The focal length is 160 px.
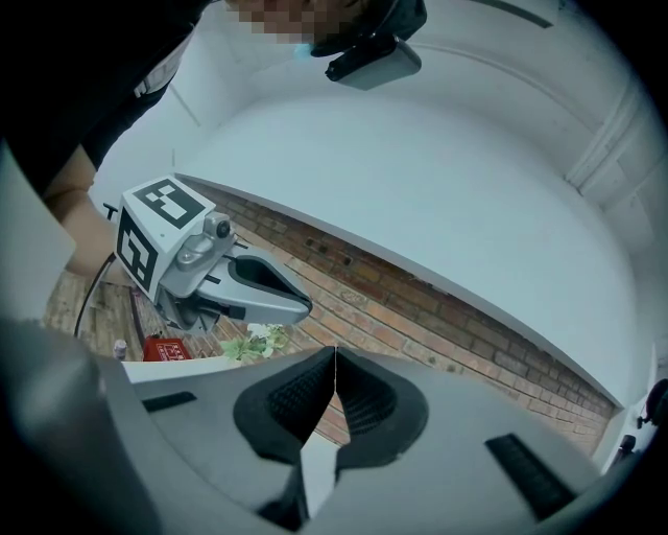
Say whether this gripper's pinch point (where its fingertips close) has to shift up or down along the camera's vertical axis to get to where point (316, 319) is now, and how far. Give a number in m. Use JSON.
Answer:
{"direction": "down", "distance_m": 0.136}

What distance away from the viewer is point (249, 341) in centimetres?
44.2

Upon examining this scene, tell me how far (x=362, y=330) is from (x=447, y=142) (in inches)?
38.99

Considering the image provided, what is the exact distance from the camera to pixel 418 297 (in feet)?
1.699

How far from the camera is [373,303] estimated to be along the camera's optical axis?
1.777ft

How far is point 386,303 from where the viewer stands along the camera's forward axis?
533 mm

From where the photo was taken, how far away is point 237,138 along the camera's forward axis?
1038 mm

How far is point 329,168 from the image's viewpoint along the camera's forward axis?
2.037ft

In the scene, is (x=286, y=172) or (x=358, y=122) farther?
(x=358, y=122)

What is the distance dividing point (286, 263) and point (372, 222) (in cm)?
39.1

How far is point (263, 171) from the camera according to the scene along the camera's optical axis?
2.350 ft

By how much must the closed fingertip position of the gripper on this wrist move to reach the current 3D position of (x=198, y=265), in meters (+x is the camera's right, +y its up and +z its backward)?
(-0.112, 0.055, -0.004)

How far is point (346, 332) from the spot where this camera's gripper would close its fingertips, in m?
0.455

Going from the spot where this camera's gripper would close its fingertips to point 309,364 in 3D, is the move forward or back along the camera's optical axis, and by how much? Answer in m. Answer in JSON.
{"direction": "back", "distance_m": 0.022}

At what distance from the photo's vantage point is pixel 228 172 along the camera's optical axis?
2.678ft

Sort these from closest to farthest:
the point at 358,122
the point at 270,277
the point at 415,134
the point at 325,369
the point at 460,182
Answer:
the point at 325,369
the point at 270,277
the point at 460,182
the point at 415,134
the point at 358,122

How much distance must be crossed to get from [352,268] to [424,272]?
259 millimetres

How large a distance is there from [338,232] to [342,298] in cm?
23.8

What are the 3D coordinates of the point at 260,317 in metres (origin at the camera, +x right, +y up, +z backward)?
(-0.070, -0.046, -0.134)

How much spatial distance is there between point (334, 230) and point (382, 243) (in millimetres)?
183

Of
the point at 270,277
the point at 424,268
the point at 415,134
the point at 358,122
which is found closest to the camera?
the point at 270,277

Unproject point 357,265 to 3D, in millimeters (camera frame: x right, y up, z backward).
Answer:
(82, 7, -597)

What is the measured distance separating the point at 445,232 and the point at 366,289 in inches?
12.96

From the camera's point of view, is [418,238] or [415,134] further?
[415,134]

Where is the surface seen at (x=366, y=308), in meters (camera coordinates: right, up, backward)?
(0.108, -0.145, -0.540)

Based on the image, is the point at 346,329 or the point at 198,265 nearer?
the point at 198,265

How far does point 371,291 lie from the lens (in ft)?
1.829
